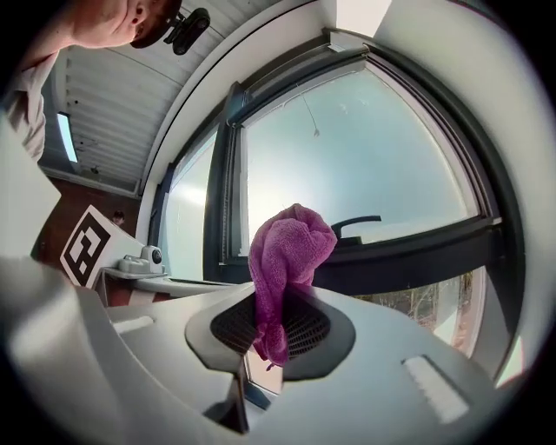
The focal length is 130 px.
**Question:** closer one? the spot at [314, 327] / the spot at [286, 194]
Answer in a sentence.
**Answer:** Depth-wise, of the spot at [314, 327] and the spot at [286, 194], the nearer is the spot at [314, 327].

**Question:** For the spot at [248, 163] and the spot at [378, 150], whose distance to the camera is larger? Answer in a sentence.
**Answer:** In this photo, of the spot at [248, 163] and the spot at [378, 150], the more distant one is the spot at [248, 163].

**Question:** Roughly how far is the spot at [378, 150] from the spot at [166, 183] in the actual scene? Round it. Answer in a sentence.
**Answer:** The spot at [378, 150] and the spot at [166, 183] sit about 2.39 m from each other.

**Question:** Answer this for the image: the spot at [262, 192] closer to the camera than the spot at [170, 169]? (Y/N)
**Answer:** Y.

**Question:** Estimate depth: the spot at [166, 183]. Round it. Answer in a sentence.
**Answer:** The picture puts the spot at [166, 183] at a depth of 1.63 m.

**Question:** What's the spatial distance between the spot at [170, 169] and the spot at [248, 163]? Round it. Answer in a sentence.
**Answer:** In the real scene, the spot at [170, 169] and the spot at [248, 163] are separated by 1.96 m, point to point.

